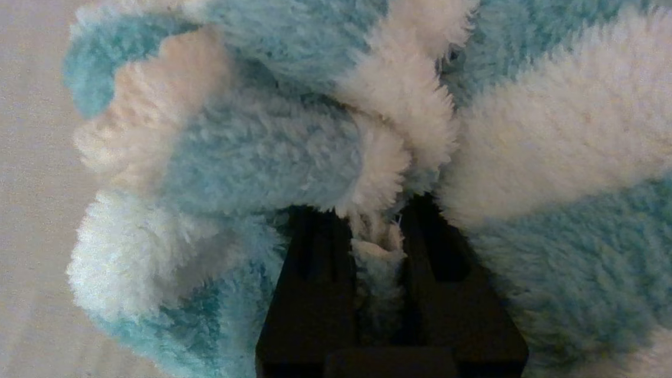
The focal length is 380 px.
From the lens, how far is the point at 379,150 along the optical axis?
3.51 inches

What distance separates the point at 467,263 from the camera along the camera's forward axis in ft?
0.273

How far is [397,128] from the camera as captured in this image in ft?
0.294

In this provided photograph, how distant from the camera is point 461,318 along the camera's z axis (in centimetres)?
7.1

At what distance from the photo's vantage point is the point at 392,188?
0.302 feet

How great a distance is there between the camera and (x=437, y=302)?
7.5 cm

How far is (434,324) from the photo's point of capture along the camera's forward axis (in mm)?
70

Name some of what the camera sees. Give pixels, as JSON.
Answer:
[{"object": "fluffy blue-and-white cloth", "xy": [290, 145]}]
